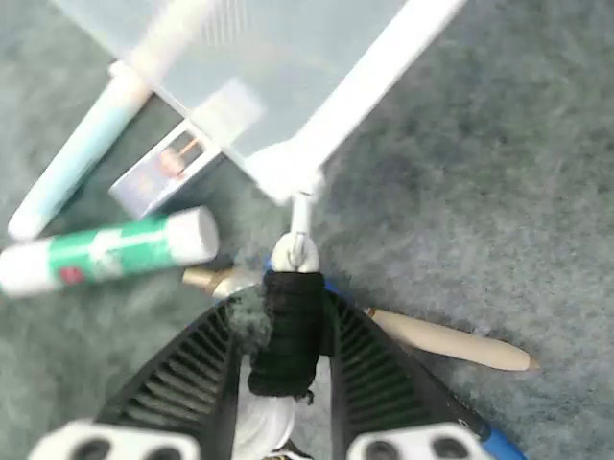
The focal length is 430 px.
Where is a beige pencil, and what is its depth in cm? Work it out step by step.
Position in the image: (450, 339)
Edges: (448, 356), (455, 329)
Apparent size = sqrt((455 - 448)^2 + (356 - 329)^2) = 28 px
True size: about 1.1 cm
Depth = focal length * true size / apparent size = 430 * 1.1 / 28 = 16.9 cm
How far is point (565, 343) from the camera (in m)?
0.173
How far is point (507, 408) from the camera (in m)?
0.183
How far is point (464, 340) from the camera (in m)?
0.171
